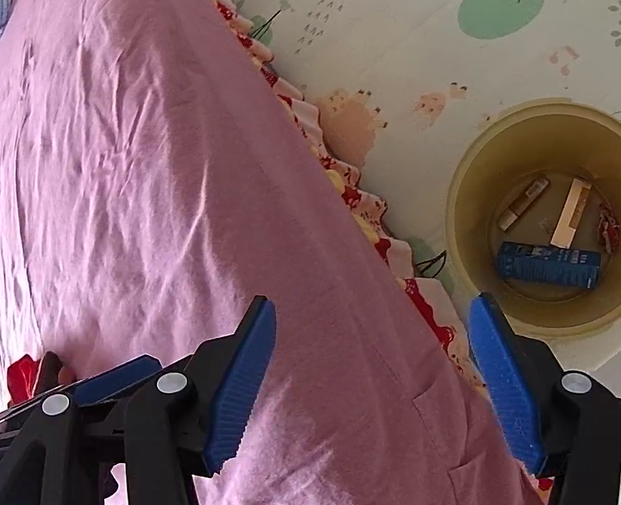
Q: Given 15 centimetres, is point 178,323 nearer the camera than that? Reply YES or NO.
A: NO
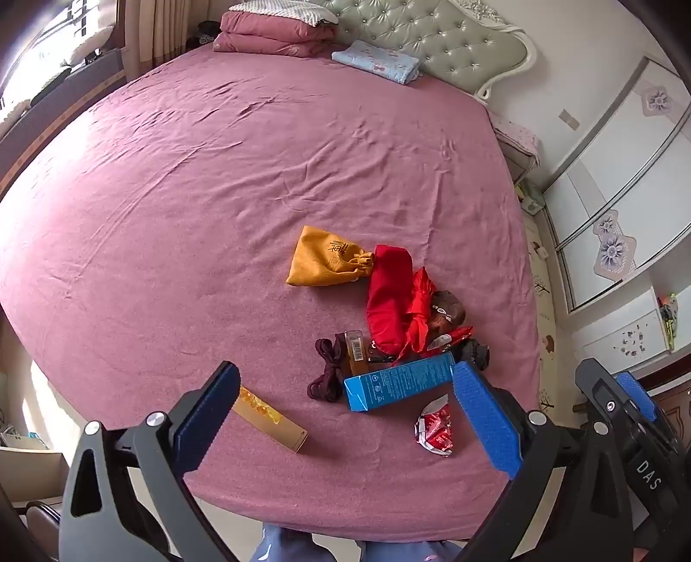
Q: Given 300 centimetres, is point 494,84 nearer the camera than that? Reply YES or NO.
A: YES
